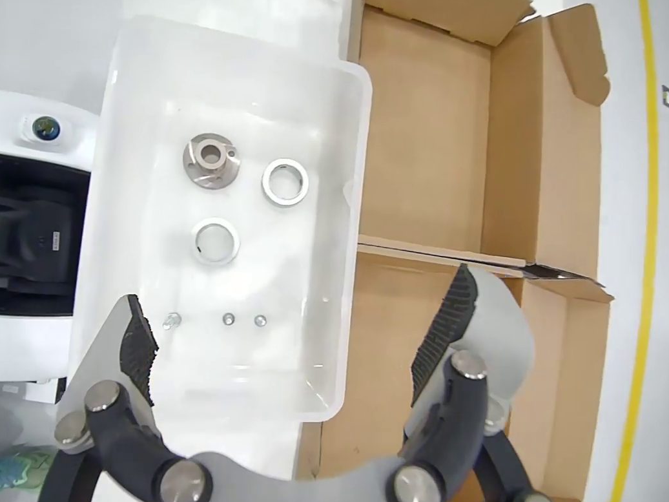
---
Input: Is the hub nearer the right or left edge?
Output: left
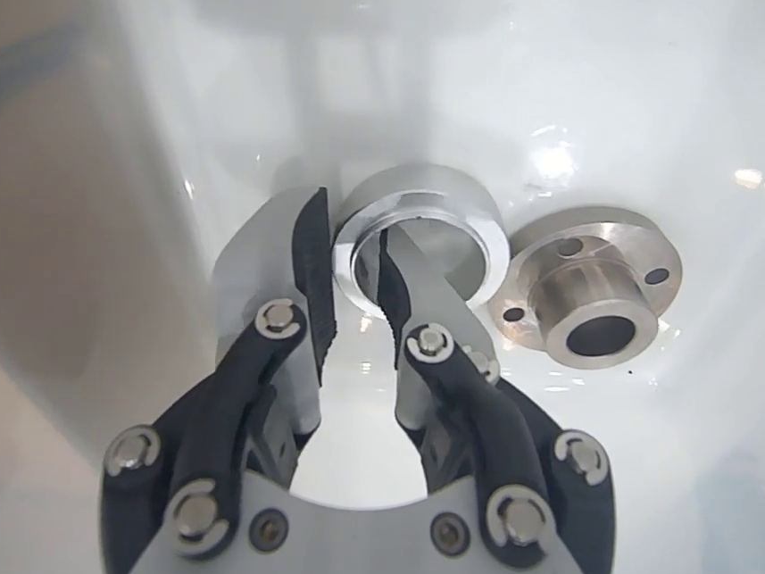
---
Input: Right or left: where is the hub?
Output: right
